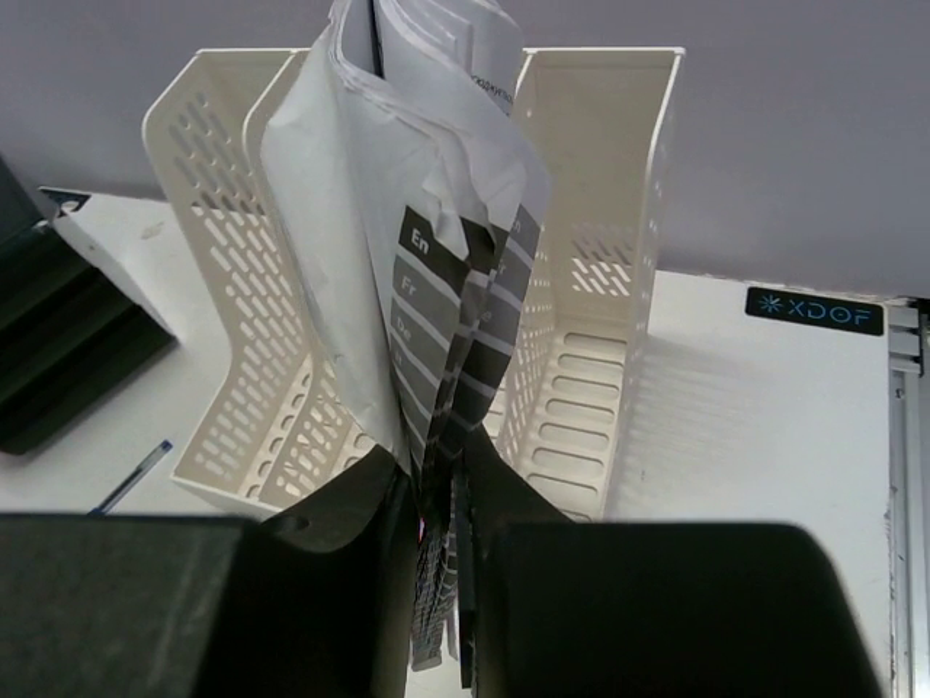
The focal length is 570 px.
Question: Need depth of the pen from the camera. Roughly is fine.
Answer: about 56 cm

